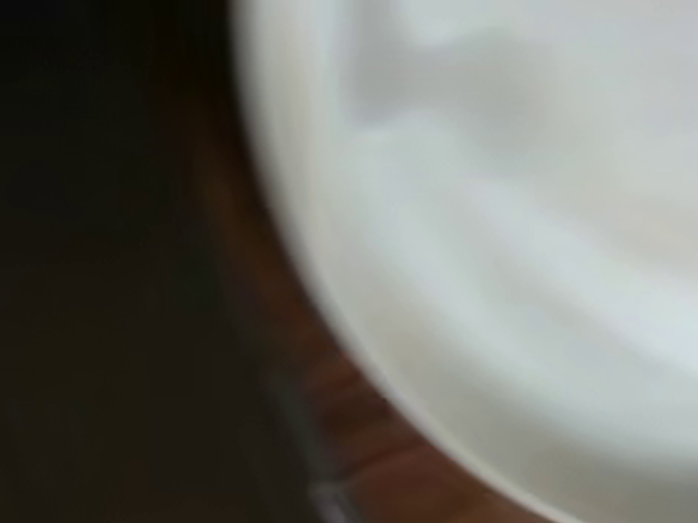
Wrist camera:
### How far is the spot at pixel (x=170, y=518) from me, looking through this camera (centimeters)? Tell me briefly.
Measured from the camera, the spot at pixel (x=170, y=518) is 21.6 centimeters away.

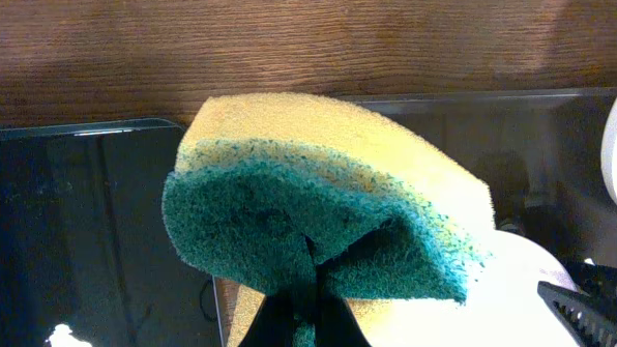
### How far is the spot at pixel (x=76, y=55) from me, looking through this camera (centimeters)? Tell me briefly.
Measured from the camera, the spot at pixel (x=76, y=55) is 23.0 centimeters away.

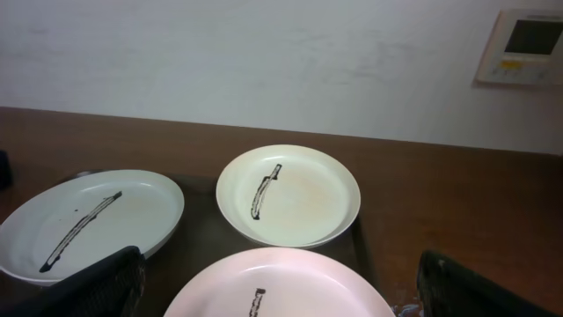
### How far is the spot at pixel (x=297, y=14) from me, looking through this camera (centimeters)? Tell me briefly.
Measured from the camera, the spot at pixel (x=297, y=14) is 52.0 centimeters away.

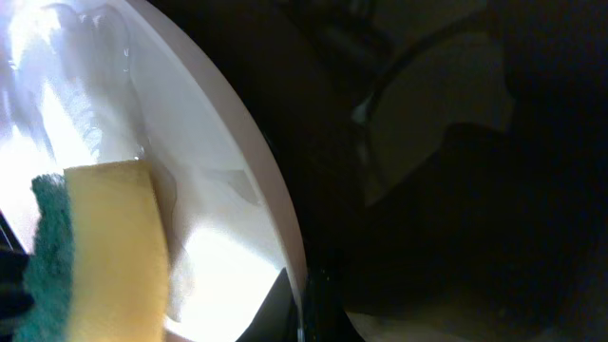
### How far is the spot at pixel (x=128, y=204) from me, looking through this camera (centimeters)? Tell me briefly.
Measured from the camera, the spot at pixel (x=128, y=204) is 10.9 centimeters away.

